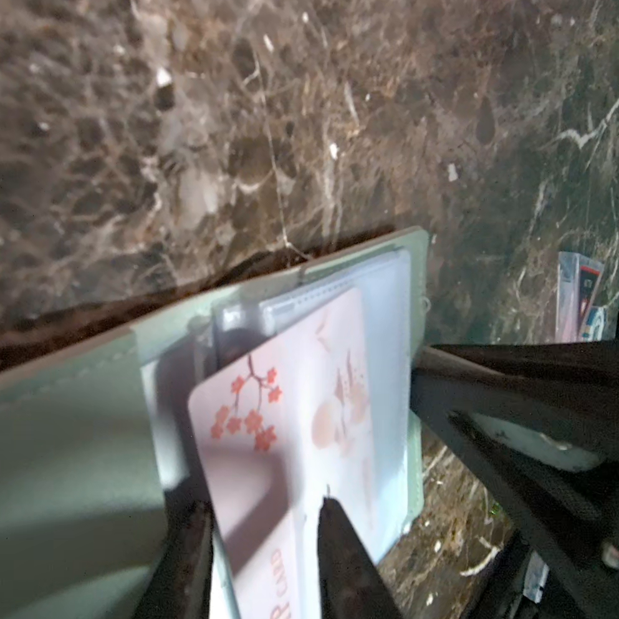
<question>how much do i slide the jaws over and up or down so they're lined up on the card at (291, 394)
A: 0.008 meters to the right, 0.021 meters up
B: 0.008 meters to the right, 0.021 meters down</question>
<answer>A: 0.008 meters to the right, 0.021 meters up</answer>
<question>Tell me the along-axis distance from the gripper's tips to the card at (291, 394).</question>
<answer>0.016 meters</answer>
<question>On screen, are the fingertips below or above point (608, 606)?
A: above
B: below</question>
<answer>A: above</answer>
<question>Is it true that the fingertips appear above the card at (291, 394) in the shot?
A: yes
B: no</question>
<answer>B: no</answer>
